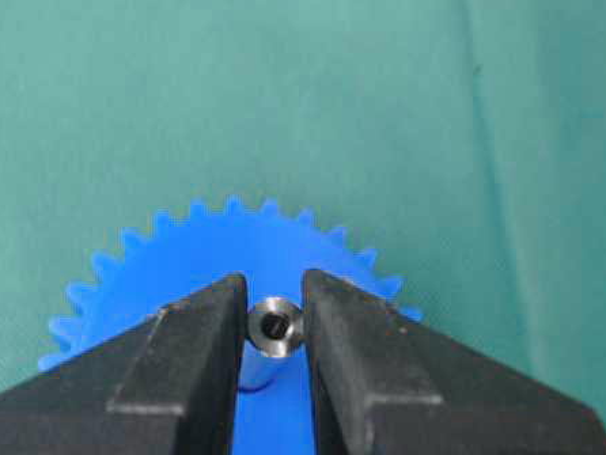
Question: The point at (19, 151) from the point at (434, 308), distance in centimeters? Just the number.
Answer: 10.5

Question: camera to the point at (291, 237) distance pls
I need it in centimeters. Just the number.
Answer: 19.2

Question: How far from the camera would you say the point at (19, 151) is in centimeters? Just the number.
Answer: 21.0

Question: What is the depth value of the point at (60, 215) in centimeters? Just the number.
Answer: 20.4

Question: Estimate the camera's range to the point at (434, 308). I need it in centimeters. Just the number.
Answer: 20.6

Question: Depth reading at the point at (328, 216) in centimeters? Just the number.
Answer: 21.1

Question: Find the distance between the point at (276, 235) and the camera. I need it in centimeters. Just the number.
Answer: 19.2

